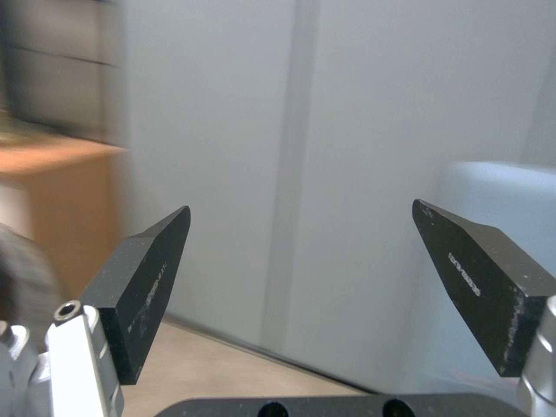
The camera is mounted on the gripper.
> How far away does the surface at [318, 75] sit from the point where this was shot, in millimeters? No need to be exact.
Approx. 595 millimeters.
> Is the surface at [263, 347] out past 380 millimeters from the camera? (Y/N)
Y.
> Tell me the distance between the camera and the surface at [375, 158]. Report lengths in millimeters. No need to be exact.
Approx. 632 millimeters.
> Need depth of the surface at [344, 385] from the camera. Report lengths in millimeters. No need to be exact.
Approx. 867 millimeters.
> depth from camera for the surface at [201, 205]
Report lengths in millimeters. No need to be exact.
Approx. 796 millimeters.
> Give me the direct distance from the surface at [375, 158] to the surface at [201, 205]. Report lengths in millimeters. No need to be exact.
Approx. 470 millimeters.
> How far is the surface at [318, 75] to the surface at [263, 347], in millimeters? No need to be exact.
Approx. 664 millimeters.
